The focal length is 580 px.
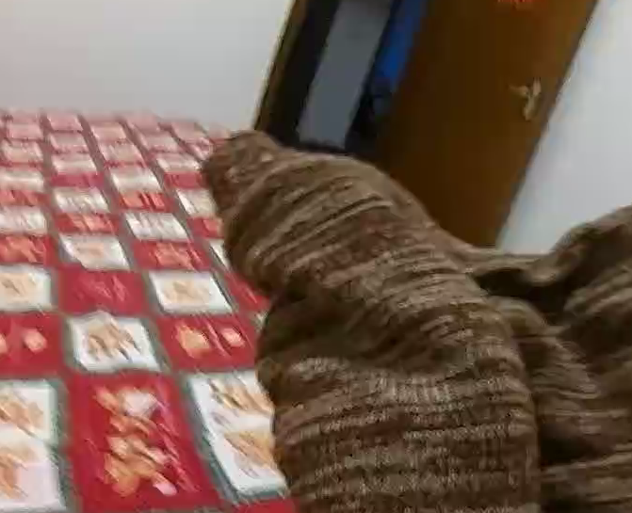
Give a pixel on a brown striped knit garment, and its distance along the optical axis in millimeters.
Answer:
[417,404], 91 millimeters

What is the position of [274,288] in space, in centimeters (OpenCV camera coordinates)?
(-0.8, 0.6, 11.3)

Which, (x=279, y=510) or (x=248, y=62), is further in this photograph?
(x=248, y=62)

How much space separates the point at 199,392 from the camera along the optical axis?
45.5cm

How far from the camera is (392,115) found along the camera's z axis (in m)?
3.04

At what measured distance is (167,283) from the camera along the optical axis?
61.2 cm

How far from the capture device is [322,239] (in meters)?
0.11

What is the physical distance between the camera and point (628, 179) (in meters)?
1.96

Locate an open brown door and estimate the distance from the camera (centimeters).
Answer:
(493, 56), 248.6 centimeters

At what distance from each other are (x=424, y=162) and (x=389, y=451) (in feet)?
9.27

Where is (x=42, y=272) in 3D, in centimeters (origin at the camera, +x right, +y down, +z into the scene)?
(-28.8, 0.3, 56.4)

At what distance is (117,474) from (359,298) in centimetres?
31.4

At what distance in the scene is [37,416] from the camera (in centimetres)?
37.7

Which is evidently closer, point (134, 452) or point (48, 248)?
point (134, 452)

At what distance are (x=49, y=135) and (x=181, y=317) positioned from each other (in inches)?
27.29

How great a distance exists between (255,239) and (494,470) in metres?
0.07

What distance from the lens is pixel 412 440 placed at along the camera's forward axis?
0.09 metres

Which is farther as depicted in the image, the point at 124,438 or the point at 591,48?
the point at 591,48

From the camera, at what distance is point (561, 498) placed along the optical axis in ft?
0.32
